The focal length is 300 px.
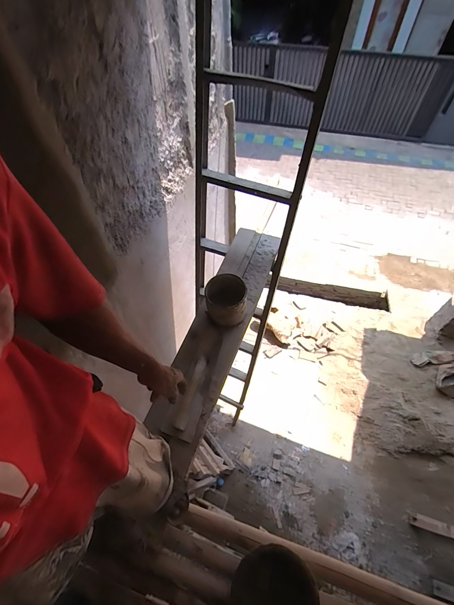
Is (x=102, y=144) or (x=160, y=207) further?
(x=160, y=207)

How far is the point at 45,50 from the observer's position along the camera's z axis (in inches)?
36.87

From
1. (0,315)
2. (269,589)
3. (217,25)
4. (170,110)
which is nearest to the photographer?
(0,315)

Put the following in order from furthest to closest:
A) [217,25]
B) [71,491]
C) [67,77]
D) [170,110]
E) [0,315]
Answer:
[217,25], [170,110], [67,77], [71,491], [0,315]

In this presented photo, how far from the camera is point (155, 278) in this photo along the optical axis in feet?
6.344

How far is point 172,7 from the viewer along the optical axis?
150.3 centimetres

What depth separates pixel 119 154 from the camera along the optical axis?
4.368 ft

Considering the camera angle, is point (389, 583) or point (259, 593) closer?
point (259, 593)

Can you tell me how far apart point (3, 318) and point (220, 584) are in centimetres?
123.2

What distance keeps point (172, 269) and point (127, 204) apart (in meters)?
0.747

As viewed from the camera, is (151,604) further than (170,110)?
No

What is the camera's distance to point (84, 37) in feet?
3.414

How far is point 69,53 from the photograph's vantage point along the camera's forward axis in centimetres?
100.8

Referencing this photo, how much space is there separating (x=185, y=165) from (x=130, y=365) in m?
1.758

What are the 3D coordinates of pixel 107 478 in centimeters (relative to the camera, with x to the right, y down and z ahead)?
(-19.1, 28.1, 47.3)

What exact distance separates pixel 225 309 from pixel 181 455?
0.584m

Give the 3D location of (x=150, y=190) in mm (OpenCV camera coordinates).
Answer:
(-424, -623, 1651)

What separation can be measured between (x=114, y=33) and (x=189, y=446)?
1642 mm

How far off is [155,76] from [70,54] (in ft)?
1.946

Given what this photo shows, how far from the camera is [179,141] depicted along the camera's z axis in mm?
1853

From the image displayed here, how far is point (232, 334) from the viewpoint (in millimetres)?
1359

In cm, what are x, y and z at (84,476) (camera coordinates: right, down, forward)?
(-19.9, 24.2, 41.4)

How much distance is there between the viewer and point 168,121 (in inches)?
66.16
